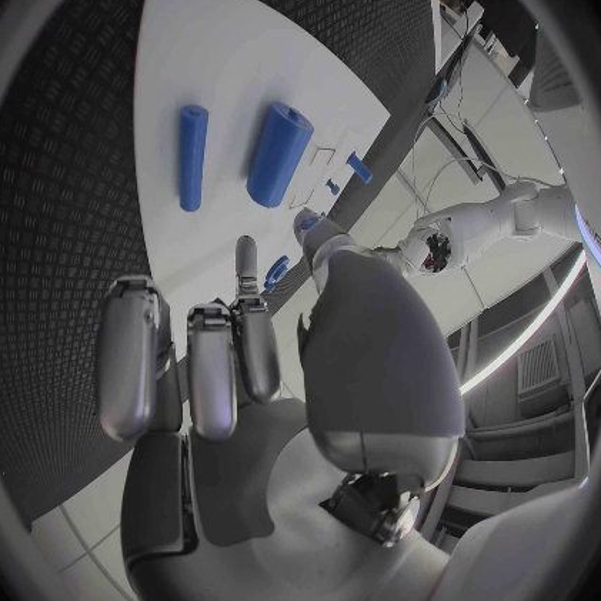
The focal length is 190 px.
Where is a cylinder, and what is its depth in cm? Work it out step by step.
Location: (286, 133)
Edge pixels: (258, 202), (294, 111)
Size in pixels = sqrt((294 - 258)**2 + (202 - 111)**2) = 98 px
True size ~ 6.0 cm
Distance = focal length * true size / size in pixels = 190 * 6.0 / 98 = 11.6 cm
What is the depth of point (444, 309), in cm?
123.0
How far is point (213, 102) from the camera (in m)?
0.083
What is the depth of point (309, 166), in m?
0.178
